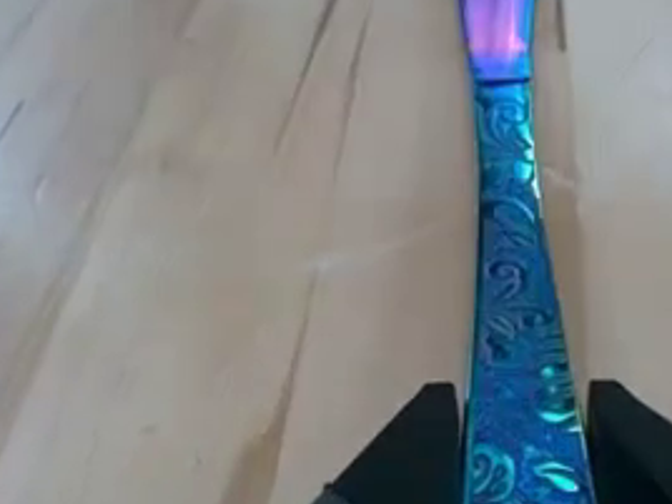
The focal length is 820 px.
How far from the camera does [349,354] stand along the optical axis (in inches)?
3.90

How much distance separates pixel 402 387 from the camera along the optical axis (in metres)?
0.094

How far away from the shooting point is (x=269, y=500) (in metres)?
0.089

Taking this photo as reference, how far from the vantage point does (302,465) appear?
9.1 cm

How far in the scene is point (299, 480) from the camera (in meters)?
0.090

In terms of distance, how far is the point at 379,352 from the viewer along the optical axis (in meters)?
0.098

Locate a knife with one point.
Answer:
(505, 189)
